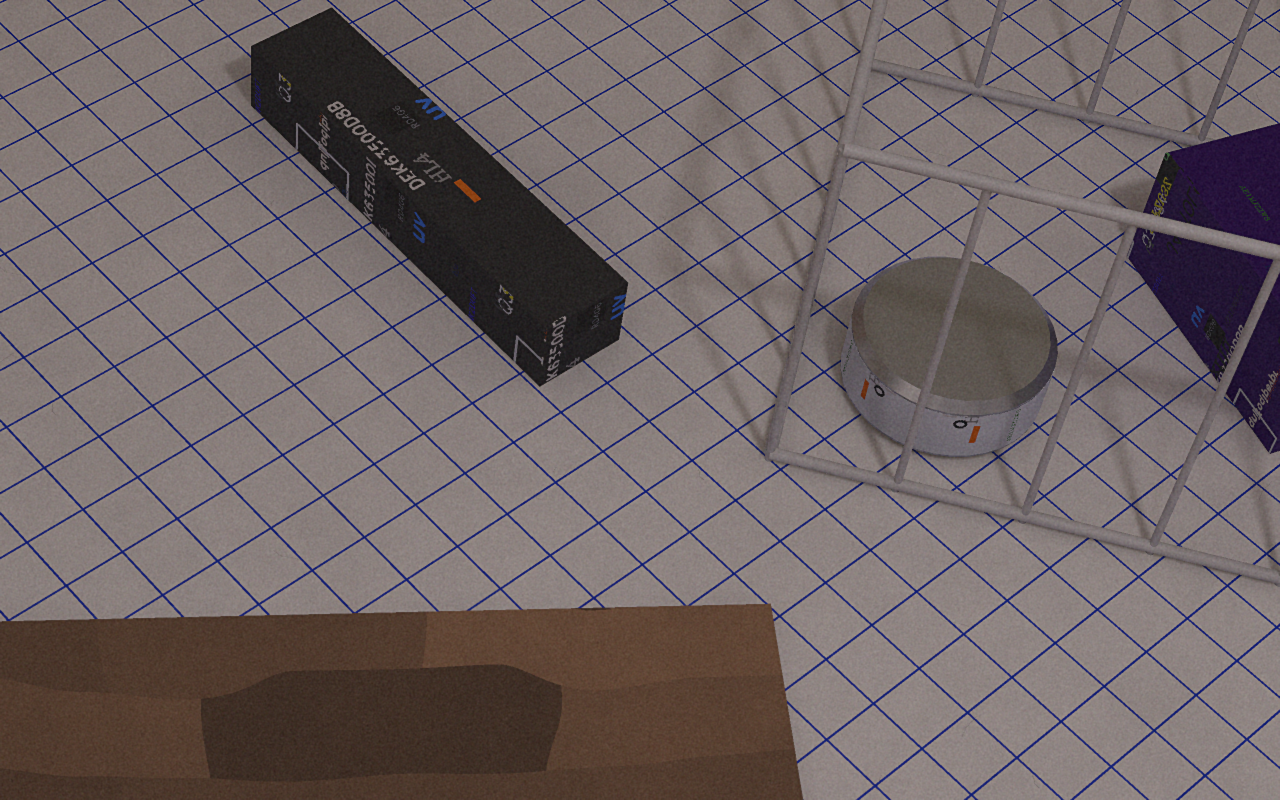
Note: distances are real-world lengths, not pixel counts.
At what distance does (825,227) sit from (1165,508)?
189mm

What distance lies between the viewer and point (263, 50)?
112.1 cm

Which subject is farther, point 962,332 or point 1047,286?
point 1047,286

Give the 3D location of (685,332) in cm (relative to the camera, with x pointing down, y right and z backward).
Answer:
(-2.8, 1.9, -109.6)

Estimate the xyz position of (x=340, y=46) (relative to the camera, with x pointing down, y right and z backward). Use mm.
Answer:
(-151, -128, -1127)

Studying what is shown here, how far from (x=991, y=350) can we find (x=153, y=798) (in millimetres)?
377

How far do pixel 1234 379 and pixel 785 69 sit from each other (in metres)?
0.25

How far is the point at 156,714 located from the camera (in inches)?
37.30

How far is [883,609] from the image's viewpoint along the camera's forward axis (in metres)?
1.02

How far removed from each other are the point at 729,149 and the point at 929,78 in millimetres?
106

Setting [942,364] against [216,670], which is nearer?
[216,670]

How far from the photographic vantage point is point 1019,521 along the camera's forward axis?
3.449 feet

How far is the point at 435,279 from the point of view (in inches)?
43.04

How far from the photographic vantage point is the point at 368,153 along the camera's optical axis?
108.9 centimetres

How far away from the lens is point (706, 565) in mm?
1021

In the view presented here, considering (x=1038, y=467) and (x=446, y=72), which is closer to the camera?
(x=1038, y=467)

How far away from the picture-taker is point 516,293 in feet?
3.44

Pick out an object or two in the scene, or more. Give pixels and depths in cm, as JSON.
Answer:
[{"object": "box", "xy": [438, 196], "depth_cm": 107.8}]
